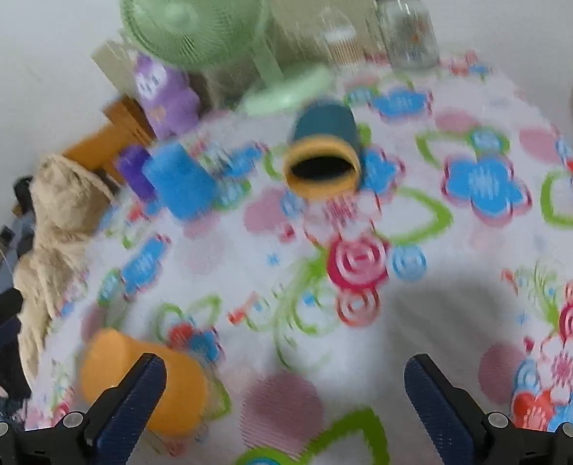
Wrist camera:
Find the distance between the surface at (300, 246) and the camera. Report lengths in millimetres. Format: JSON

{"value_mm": 247}

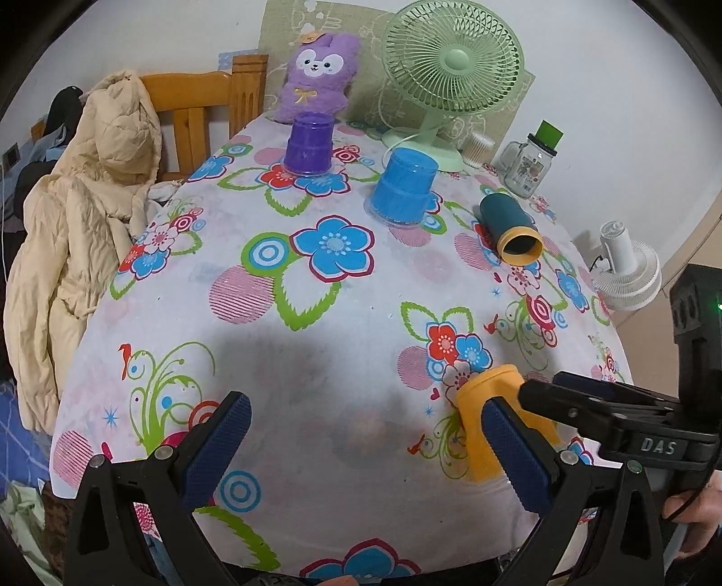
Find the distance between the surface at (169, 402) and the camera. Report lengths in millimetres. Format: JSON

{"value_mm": 153}

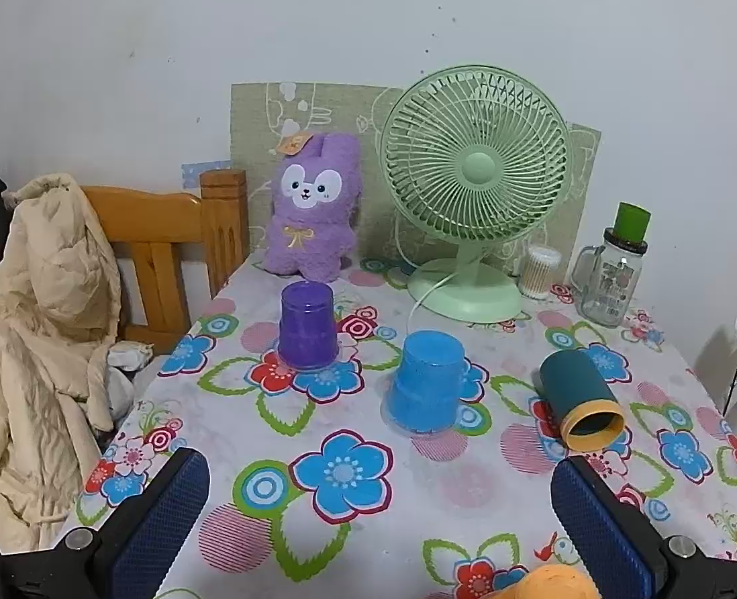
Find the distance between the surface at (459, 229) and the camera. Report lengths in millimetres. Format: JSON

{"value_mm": 475}

